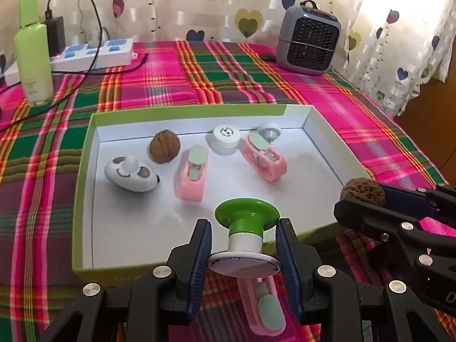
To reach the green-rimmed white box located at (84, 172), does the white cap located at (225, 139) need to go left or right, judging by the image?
left

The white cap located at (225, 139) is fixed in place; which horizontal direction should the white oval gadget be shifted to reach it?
right

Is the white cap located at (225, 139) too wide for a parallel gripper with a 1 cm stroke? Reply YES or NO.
YES

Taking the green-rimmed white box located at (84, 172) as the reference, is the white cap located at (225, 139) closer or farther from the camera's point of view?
farther

